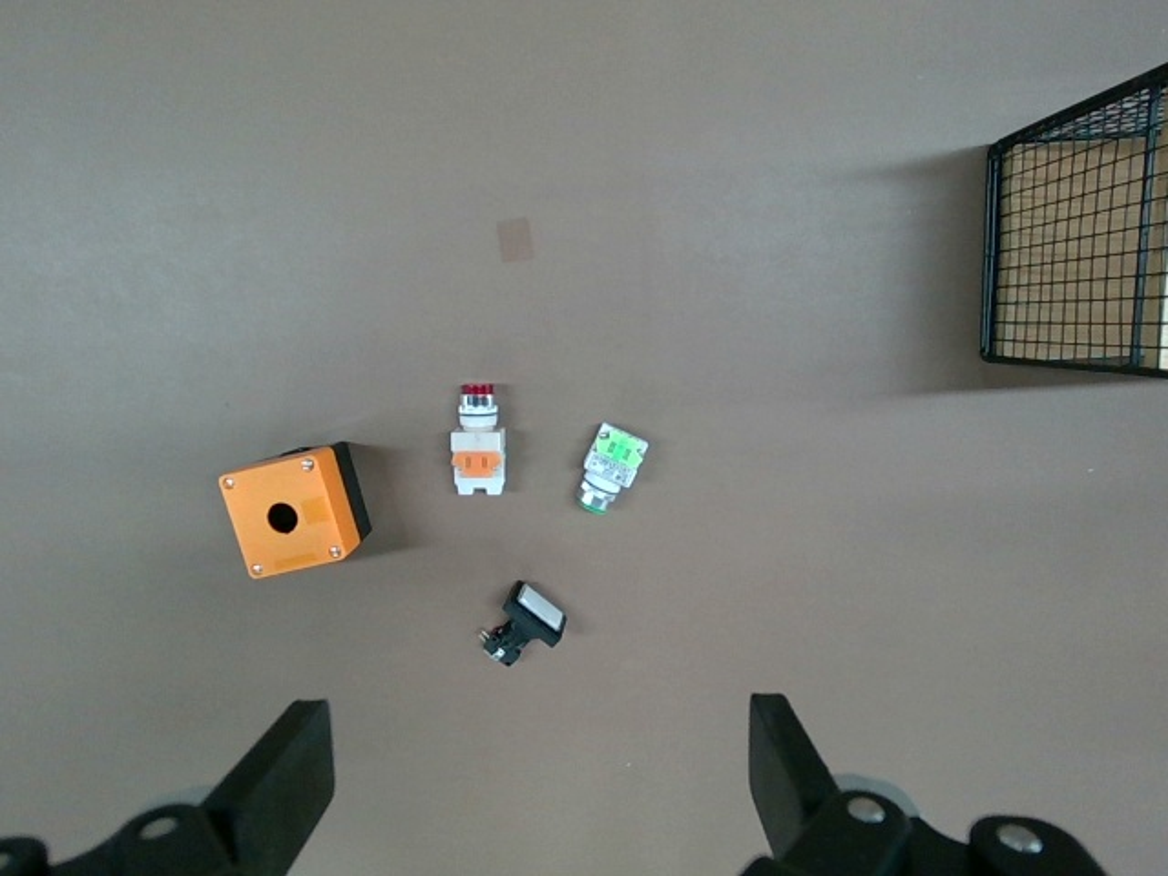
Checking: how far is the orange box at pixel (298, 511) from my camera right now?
49.0cm or so.
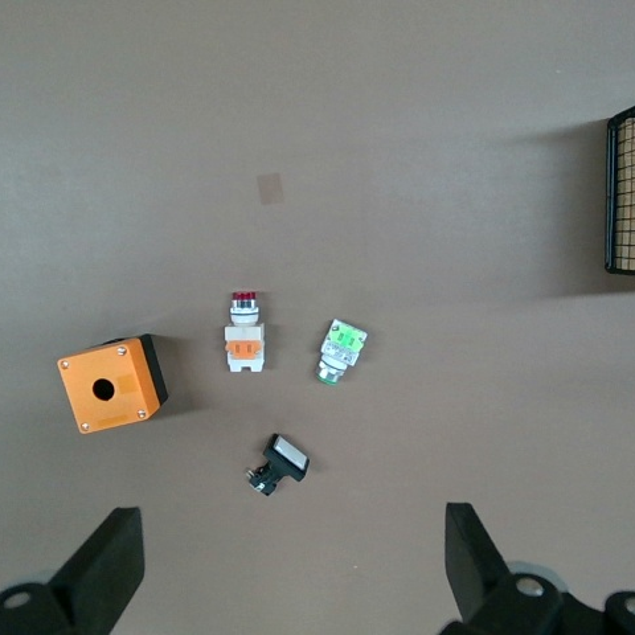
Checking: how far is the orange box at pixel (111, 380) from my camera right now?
49.1cm or so.
